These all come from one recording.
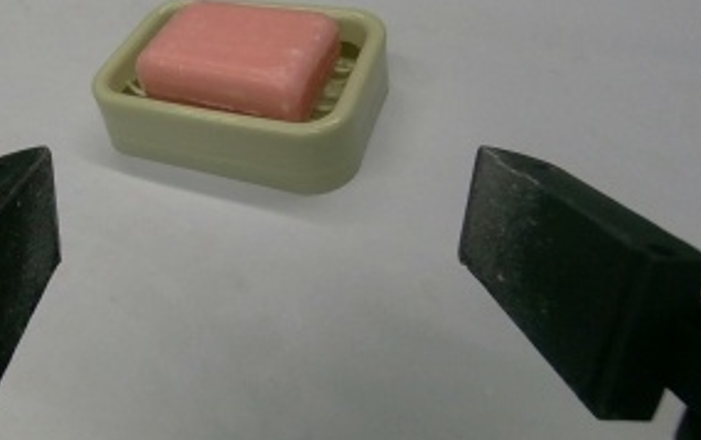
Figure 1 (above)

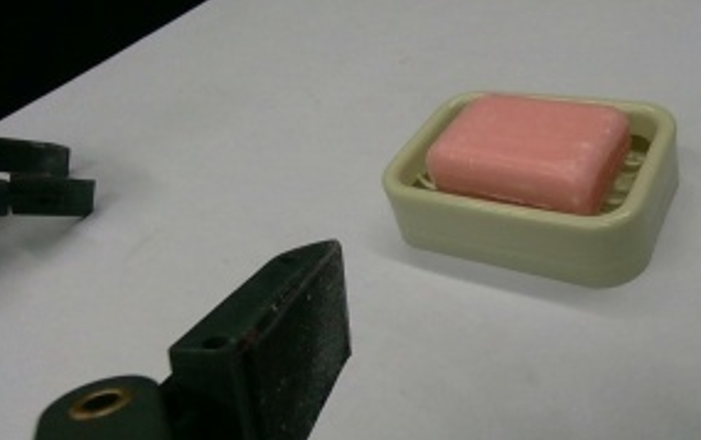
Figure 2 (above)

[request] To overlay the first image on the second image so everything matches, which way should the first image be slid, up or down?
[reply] Down.
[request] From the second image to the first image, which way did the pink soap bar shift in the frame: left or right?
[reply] Left.
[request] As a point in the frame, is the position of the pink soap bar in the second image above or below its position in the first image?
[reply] Below.
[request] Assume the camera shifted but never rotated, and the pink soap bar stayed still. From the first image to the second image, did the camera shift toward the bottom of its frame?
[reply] No.
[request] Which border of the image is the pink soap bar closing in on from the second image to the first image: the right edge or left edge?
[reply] Left edge.
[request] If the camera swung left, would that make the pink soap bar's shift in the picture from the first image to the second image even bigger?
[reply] Yes.
